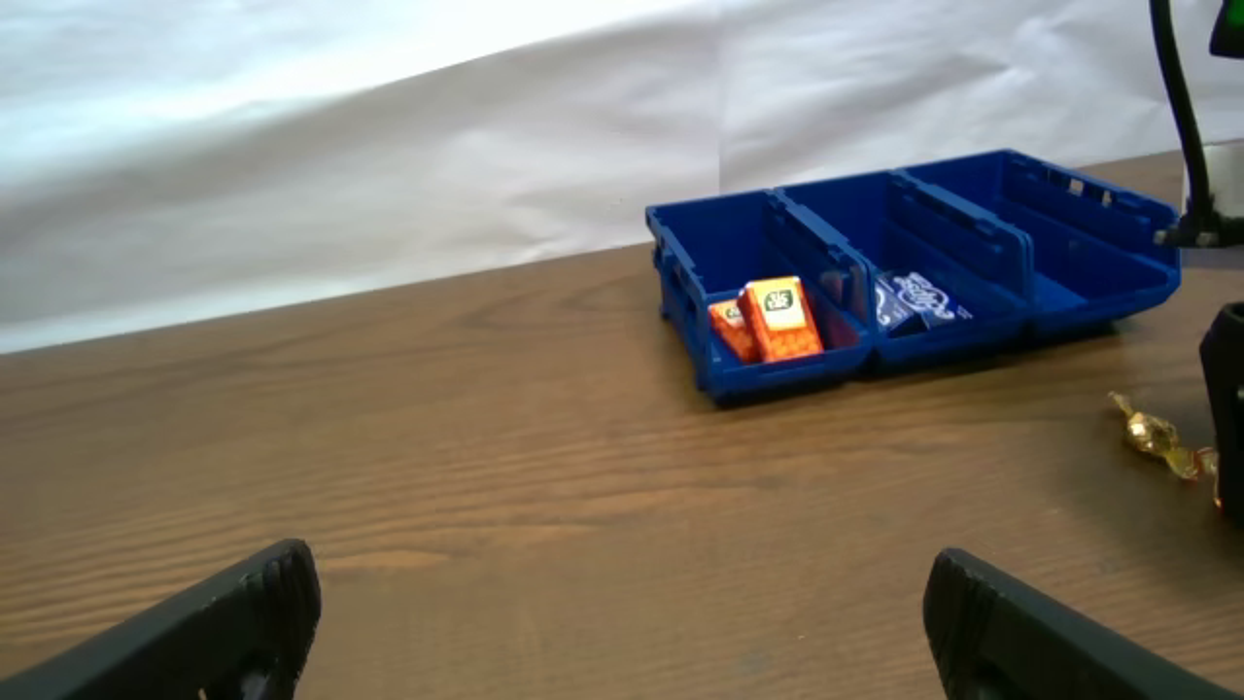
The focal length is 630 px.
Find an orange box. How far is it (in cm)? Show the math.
Pixel: (774, 308)
Edge pixels: (765, 281), (792, 356)
Apparent size = √((792 − 765)² + (356 − 281)²) = 80 px
Real size ≈ 5.2 cm
Distance = focal length × real size ÷ apparent size = 630 × 5.2 ÷ 80 = 41.0 cm
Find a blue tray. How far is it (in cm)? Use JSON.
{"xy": [1017, 232], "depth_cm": 37.0}
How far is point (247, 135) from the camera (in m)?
0.52
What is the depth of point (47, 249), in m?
0.55
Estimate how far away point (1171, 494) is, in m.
0.30
